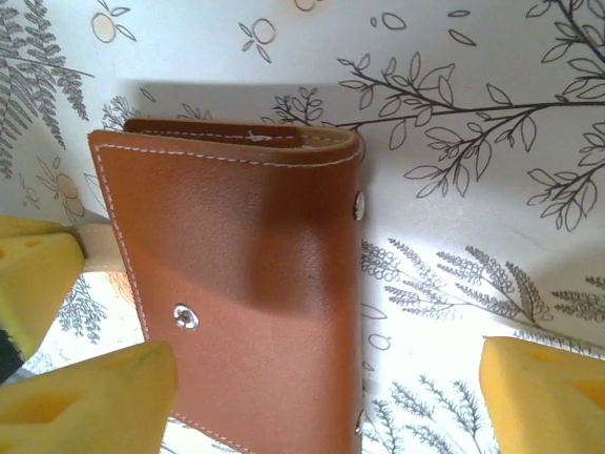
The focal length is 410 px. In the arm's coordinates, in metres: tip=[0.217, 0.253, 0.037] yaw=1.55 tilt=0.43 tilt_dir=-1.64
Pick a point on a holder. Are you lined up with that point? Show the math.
Holder: pixel (242, 286)
Where the gripper would land: (346, 326)
Gap right in the image ≈ -0.026 m
Gap up in the image ≈ 0.008 m
Image right, in the arm's axes = (cos(yaw), sin(yaw)) = (cos(1.55), sin(1.55)) = (0.021, 1.000)
Image up, in the arm's axes = (-sin(yaw), cos(yaw)) = (-1.000, 0.021)
Move = gap right * image right + gap up * image up = -0.026 * (0.021, 1.000) + 0.008 * (-1.000, 0.021) = (-0.009, -0.026) m
New position = tip + move = (0.217, 0.253) + (-0.009, -0.026) = (0.208, 0.227) m
Length of the move = sqrt((-0.009)^2 + (-0.026)^2) = 0.028 m
Lined up (within 0.02 m)? 0.028 >= 0.02, so no
